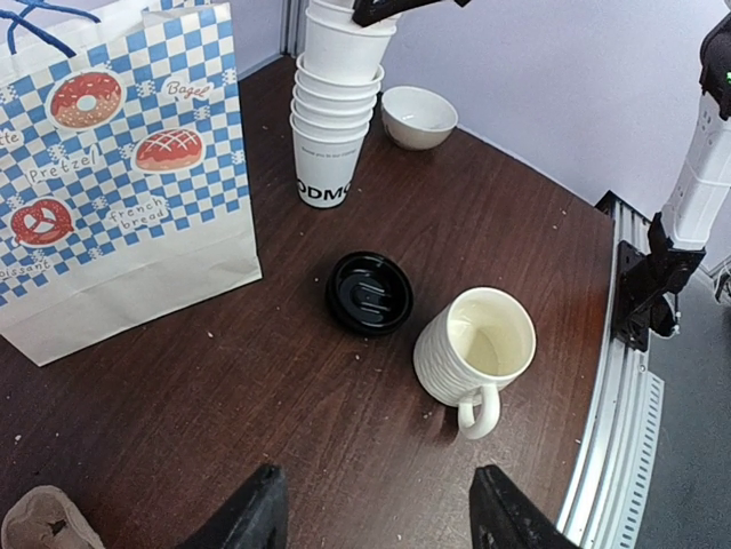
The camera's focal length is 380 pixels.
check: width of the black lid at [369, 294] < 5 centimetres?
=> No
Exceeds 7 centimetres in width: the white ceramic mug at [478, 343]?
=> Yes
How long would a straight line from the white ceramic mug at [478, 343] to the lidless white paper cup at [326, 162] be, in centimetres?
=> Around 25.7 centimetres
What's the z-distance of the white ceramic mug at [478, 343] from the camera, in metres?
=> Around 0.407 metres
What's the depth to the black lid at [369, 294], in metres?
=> Around 0.396 metres
